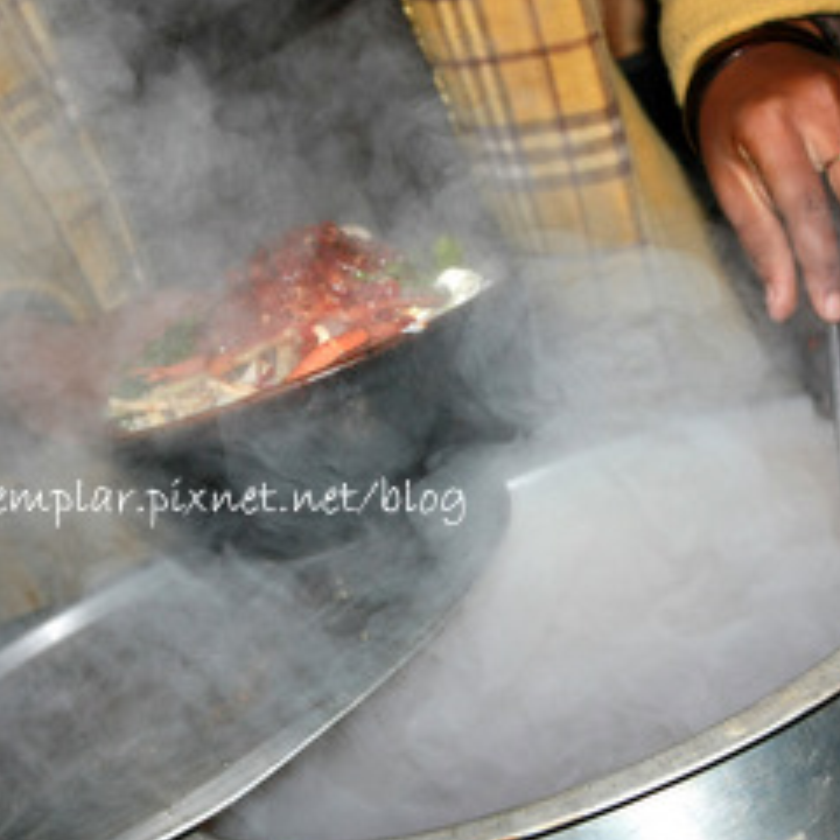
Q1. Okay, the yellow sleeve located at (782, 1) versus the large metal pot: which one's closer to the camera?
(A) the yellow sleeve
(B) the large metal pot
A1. B

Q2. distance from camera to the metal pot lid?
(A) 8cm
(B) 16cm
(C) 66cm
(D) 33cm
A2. C

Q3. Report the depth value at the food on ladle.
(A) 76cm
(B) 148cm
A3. A

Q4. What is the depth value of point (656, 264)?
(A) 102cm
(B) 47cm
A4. A

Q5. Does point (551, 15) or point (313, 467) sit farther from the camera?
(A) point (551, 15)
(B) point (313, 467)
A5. A

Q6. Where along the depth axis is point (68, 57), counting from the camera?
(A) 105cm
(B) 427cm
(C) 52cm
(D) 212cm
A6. A

